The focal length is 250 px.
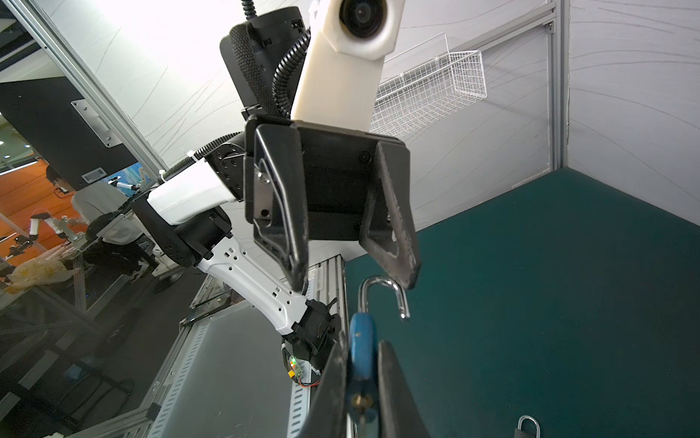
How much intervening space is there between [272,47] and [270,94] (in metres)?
0.03

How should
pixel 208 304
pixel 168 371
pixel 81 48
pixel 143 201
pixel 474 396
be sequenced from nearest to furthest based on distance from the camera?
pixel 143 201
pixel 474 396
pixel 81 48
pixel 168 371
pixel 208 304

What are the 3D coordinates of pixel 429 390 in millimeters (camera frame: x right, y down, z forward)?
(139, 278, 446)

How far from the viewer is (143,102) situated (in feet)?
2.00

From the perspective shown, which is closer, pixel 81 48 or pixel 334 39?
pixel 334 39

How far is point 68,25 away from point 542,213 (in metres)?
1.12

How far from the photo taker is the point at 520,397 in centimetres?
38.5

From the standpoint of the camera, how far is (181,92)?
1.980ft

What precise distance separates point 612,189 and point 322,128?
80.0 cm

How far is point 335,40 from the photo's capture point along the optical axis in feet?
0.41

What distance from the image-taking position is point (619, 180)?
585mm

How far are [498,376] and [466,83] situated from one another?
0.59 meters

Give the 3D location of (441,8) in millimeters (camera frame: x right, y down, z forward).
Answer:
(209, -449, 555)

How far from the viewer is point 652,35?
41.5 centimetres

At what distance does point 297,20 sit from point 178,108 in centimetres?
56.6

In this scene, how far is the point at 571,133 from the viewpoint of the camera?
2.200 feet

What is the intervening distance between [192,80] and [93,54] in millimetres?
188

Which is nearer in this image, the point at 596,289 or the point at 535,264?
the point at 596,289

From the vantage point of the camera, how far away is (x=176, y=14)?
53.6 cm

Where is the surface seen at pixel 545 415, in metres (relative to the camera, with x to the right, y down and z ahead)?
(0.280, 0.263, 0.358)

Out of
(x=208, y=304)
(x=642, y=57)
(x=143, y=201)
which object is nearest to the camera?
(x=143, y=201)

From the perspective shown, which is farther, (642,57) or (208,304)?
(208,304)

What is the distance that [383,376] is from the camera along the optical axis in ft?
0.25
